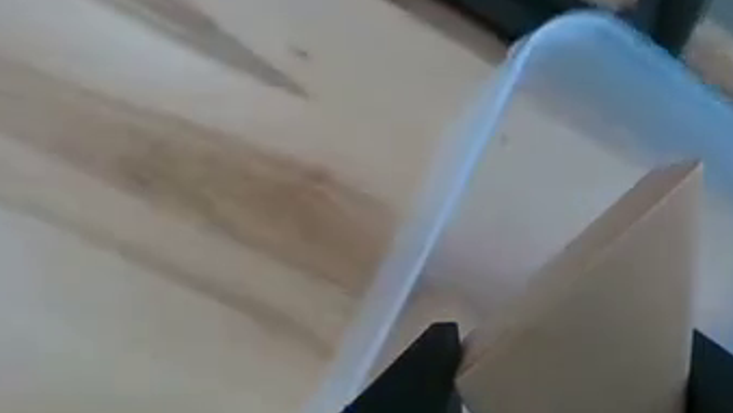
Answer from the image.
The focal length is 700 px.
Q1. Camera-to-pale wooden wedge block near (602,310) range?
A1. 7.5 centimetres

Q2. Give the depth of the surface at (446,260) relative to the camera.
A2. 23.5 centimetres

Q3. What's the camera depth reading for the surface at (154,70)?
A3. 22.1 centimetres

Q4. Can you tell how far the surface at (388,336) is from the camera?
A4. 23.4 centimetres

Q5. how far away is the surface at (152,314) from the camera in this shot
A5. 22.4 centimetres

